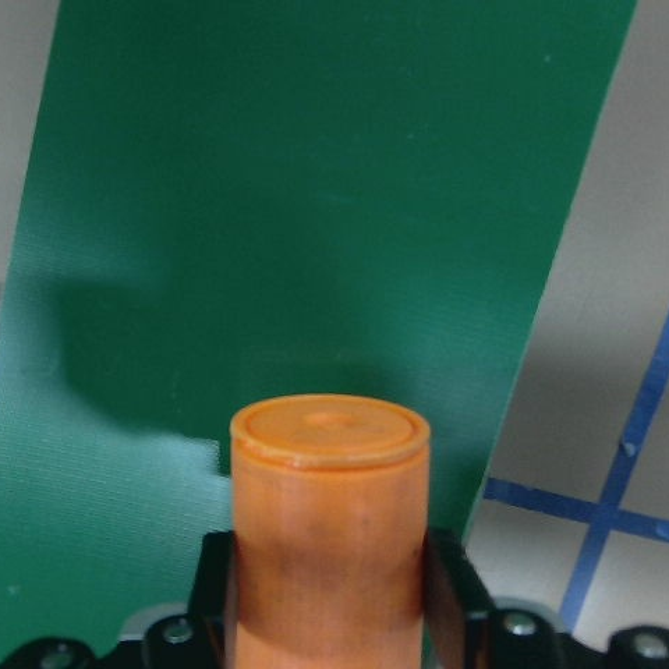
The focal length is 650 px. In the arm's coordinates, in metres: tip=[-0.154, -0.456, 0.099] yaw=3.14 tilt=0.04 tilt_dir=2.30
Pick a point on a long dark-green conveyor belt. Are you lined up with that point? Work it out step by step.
Long dark-green conveyor belt: pixel (290, 195)
Spot straight below the gripper: (316, 513)
Error right in the picture ~ -0.005 m
Error up in the picture ~ 0.093 m
Picture right, in the arm's axes = (cos(yaw), sin(yaw)) = (cos(3.14), sin(3.14)) = (-1.000, 0.002)
Picture up, in the arm's axes = (-sin(yaw), cos(yaw)) = (-0.002, -1.000)
Move = error right * picture right + error up * picture up = -0.005 * (-1.000, 0.002) + 0.093 * (-0.002, -1.000) = (0.005, -0.093) m
Target = tip + move = (-0.154, -0.456) + (0.005, -0.093) = (-0.149, -0.549) m
Length of the move = sqrt(0.005**2 + (-0.093)**2) = 0.093 m
Lined up (within 0.02 m)? 0.093 >= 0.02, so no
